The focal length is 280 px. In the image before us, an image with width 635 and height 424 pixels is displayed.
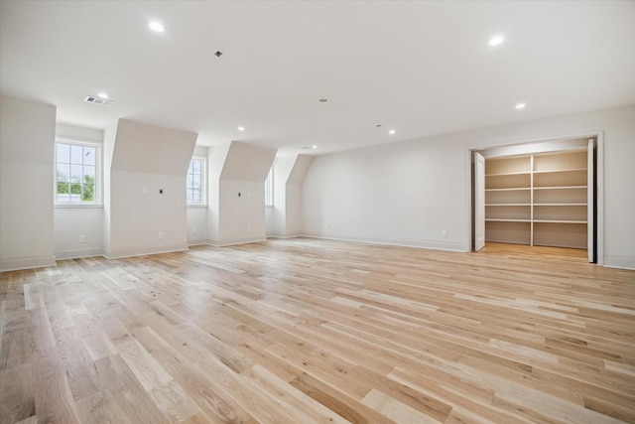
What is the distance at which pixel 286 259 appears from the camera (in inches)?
201

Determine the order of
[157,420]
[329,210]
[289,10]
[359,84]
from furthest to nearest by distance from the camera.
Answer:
[329,210]
[359,84]
[289,10]
[157,420]

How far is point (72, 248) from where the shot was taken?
17.2 feet

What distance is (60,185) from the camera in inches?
205

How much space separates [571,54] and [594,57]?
1.07ft

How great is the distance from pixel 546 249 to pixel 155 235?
8412 millimetres

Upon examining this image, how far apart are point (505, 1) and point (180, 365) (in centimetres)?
343

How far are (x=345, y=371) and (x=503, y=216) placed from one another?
281 inches

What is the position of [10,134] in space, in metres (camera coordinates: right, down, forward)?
(-4.54, -1.14, 4.09)

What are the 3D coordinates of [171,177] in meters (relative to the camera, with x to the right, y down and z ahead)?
(-3.24, -0.77, 6.12)

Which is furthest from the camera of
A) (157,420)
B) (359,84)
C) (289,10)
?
(359,84)

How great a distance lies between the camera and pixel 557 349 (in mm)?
1894

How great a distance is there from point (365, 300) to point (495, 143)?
456 centimetres

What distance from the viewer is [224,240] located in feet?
22.7

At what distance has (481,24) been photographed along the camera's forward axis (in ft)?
7.72

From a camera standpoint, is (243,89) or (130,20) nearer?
(130,20)

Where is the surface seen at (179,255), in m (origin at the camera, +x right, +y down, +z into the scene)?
(-2.78, 0.88, 5.55)

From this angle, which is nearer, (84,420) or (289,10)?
(84,420)

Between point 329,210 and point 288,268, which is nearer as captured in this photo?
point 288,268

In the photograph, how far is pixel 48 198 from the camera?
4.55m

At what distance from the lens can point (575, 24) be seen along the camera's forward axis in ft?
7.80

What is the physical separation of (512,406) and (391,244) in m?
5.69

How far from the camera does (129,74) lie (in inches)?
128
